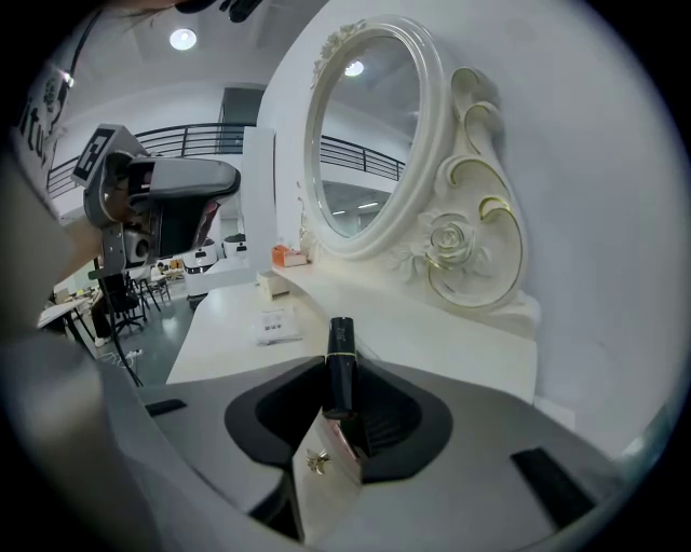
The surface at (468,258) to the surface at (477,274), how far in millimetres? Roughly is fine. Say it as you would aloud.
Answer: twenty-three millimetres
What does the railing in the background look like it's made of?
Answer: The railing looks like it's made of metal.
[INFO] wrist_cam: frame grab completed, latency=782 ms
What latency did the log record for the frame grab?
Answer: The log recorded a latency of 782 ms.
quick q: the surface at (468,258) under 69 millimetres from the cam? Reply YES or NO.
Answer: NO
Quick one: the surface at (477,274) or the surface at (334,359), which is farther out from the camera?
Answer: the surface at (477,274)
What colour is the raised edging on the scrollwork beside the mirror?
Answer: Gold
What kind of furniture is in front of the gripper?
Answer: A dressing table
What is the distance between the camera and the black lipstick tube near (342,368) in millimetres? Roughly is fine. Say it as you would aloud.
Answer: one hundred three millimetres
